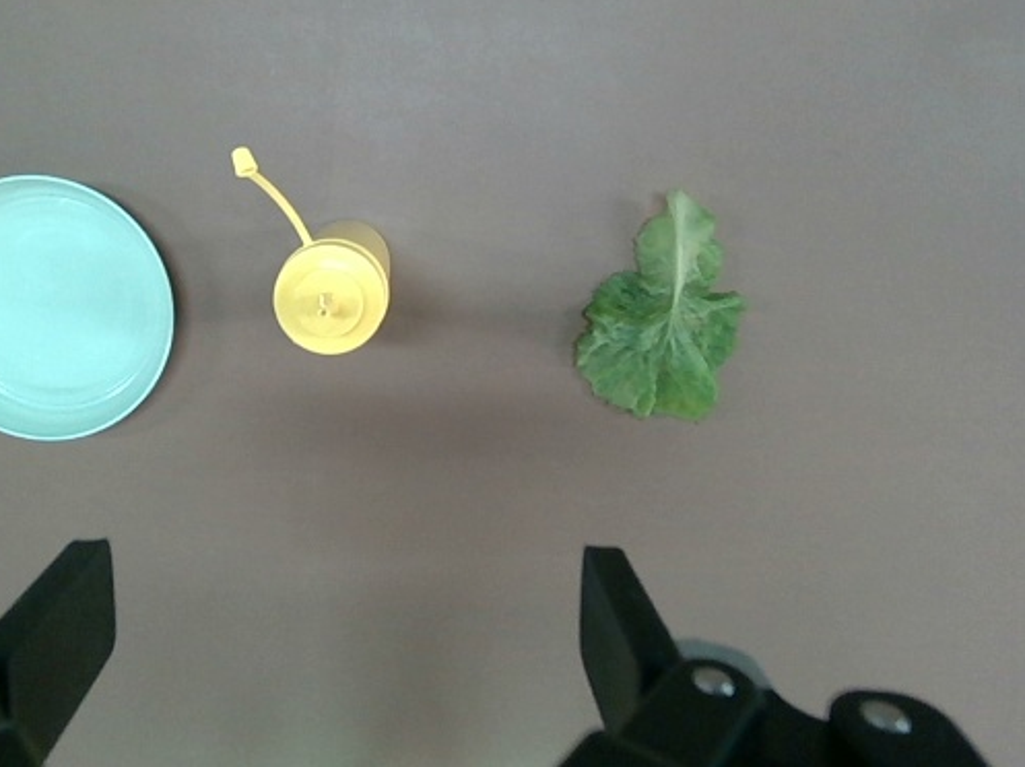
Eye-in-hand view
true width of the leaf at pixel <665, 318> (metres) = 0.107
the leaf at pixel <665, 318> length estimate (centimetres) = 15.9
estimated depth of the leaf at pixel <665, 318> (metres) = 0.581
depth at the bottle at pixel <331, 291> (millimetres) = 434
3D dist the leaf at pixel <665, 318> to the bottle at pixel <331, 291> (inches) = 10.7
